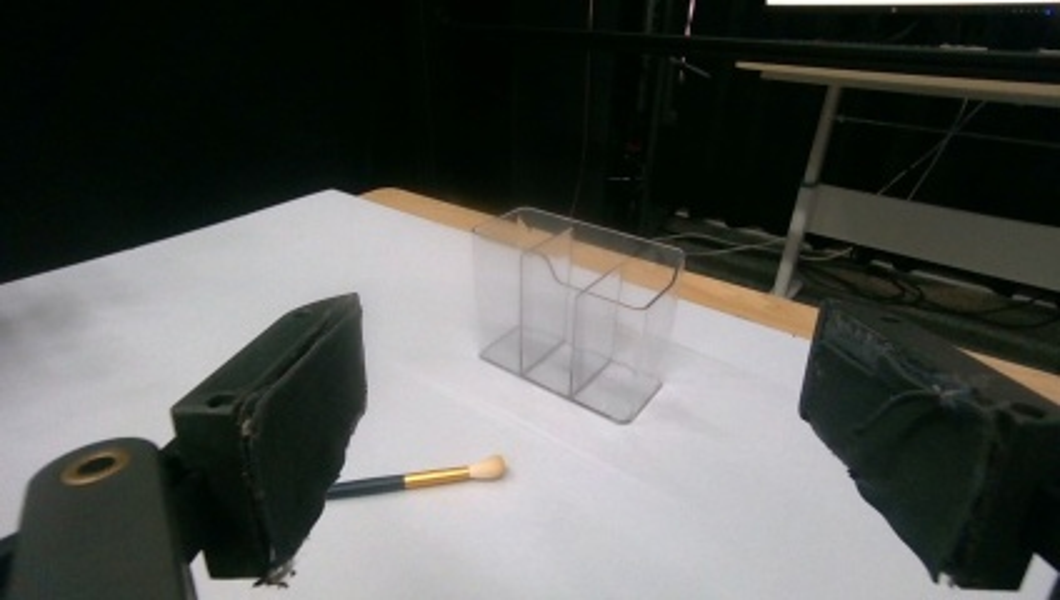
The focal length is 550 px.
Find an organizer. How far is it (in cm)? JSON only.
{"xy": [576, 311], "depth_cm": 32.8}
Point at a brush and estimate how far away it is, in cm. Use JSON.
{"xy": [431, 478], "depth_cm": 29.6}
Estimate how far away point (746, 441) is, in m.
0.333
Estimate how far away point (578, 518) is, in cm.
28.2
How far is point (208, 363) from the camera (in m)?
0.392
